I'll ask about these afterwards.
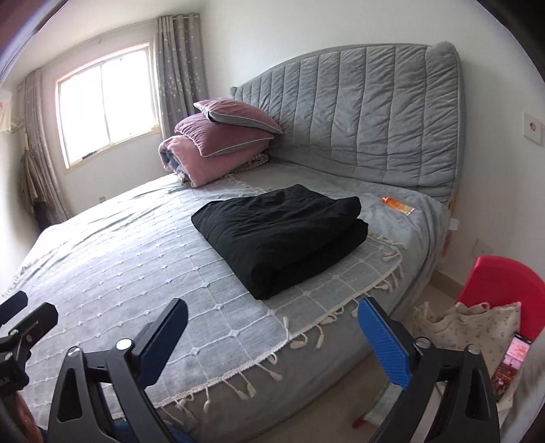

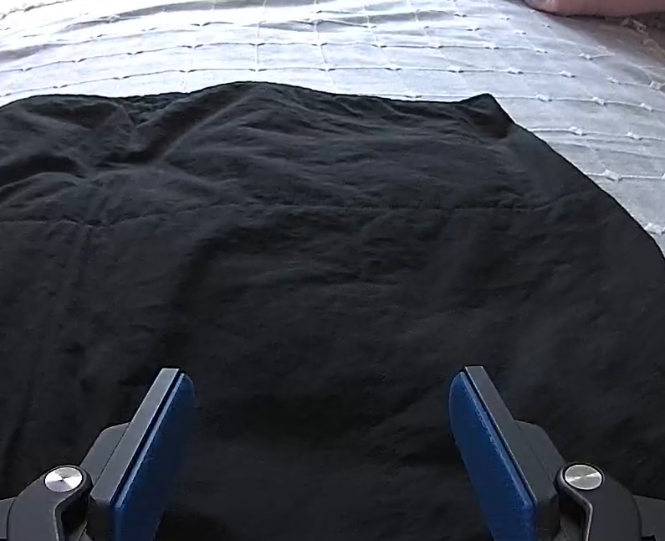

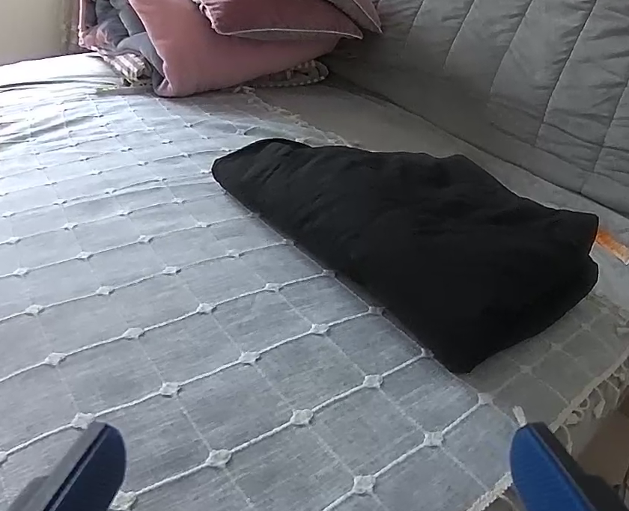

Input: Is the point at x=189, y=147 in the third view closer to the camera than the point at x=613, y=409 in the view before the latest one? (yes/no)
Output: no
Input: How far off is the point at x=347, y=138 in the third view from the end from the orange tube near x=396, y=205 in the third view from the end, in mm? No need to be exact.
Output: approximately 370 mm
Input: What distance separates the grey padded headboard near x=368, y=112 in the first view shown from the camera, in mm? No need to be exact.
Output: approximately 664 mm
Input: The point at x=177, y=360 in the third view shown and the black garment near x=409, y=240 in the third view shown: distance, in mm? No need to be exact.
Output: approximately 224 mm
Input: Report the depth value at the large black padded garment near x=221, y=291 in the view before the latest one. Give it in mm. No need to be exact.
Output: approximately 218 mm
